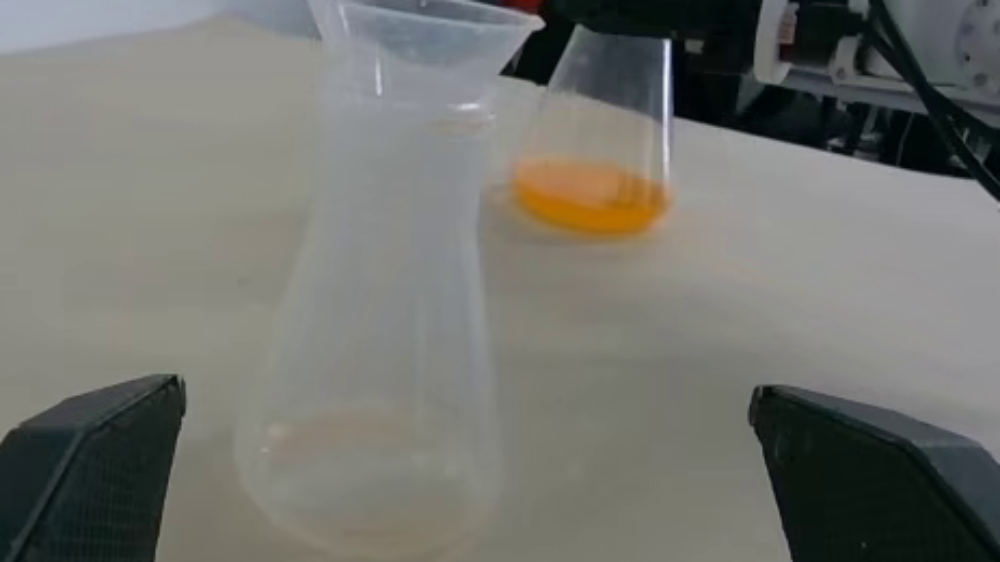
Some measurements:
### What's the grasp width for the orange liquid at (605,199)? Tell me briefly.
The estimated width of the orange liquid at (605,199) is 3.6 centimeters.

### What is the maximum extent of the orange liquid at (605,199)? Tell me briefly.
The length of the orange liquid at (605,199) is about 8.1 centimeters.

